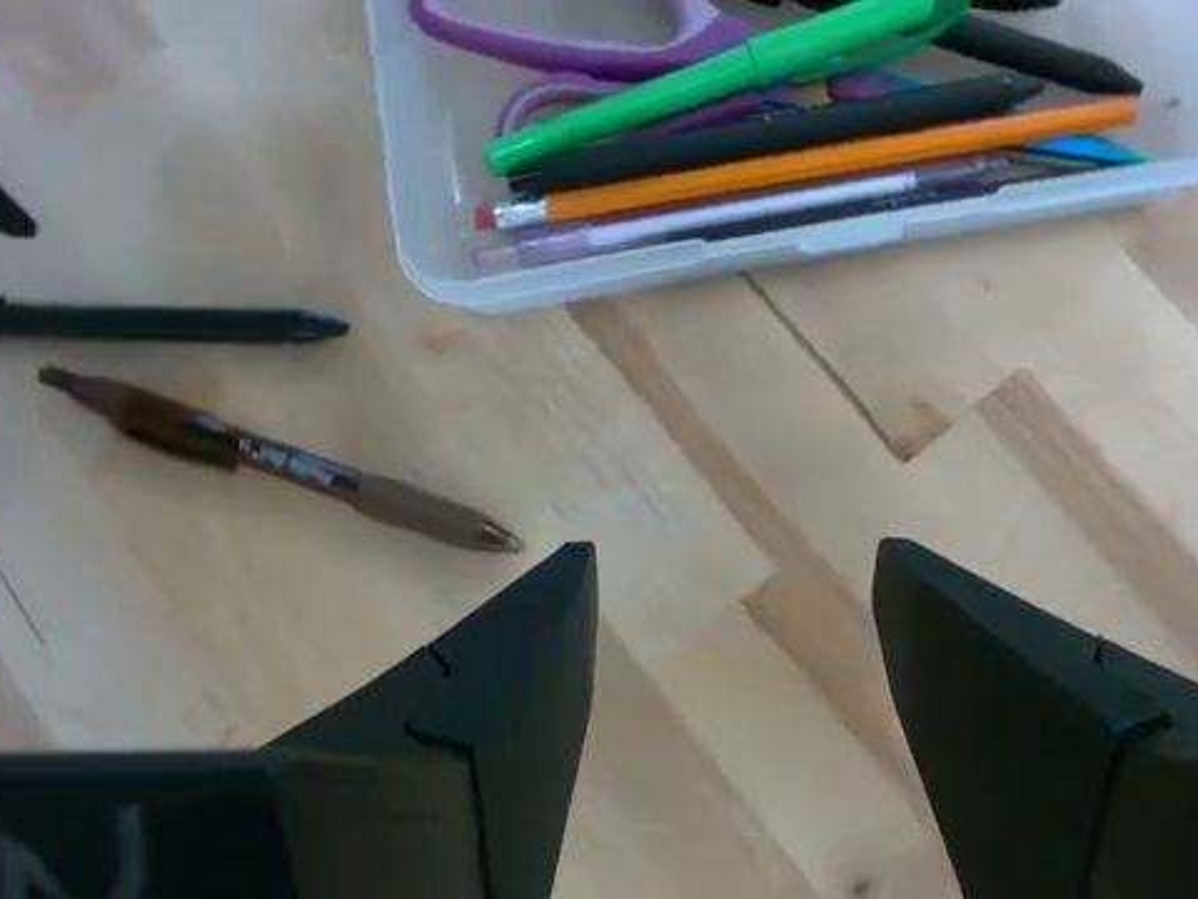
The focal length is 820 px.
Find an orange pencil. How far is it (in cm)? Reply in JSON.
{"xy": [984, 136], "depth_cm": 21.9}
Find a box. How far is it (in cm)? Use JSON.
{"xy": [1189, 41], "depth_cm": 21.4}
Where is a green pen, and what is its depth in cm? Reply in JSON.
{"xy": [794, 53], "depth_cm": 21.3}
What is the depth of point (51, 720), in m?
0.217
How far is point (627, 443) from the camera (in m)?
0.223
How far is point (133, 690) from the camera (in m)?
0.217
